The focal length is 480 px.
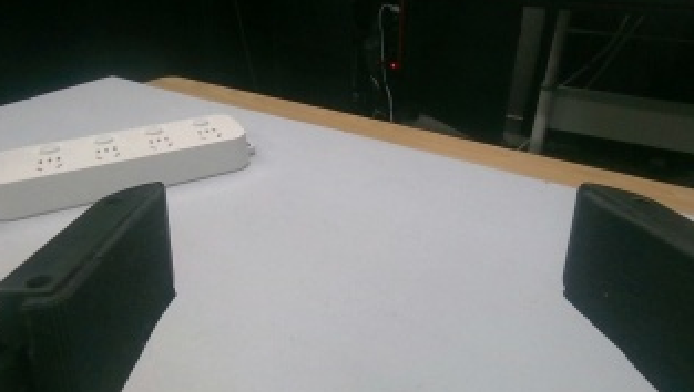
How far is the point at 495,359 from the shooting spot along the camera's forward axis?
24.5 cm

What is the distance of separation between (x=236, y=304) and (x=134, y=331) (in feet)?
0.65

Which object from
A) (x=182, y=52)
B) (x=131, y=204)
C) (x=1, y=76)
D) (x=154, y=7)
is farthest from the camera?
(x=182, y=52)

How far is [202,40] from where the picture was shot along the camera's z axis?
147.0cm

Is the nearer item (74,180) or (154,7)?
(74,180)

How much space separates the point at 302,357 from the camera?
0.24m

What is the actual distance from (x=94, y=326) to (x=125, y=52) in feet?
4.22

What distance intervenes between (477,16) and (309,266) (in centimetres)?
193.1

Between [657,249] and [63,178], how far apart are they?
373 mm

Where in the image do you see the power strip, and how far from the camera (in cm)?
(116, 162), 36.3 cm

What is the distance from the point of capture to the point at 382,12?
205.5 centimetres

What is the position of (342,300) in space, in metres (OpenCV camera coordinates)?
(-0.003, 0.059, 0.279)

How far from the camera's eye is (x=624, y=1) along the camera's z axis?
984mm

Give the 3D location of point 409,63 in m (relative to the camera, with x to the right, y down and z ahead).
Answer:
(0.290, -0.628, 2.271)

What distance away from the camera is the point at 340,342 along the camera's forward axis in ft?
0.82

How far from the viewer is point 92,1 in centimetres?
104.2

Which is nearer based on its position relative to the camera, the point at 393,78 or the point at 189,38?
the point at 189,38

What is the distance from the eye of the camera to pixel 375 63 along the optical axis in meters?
2.08
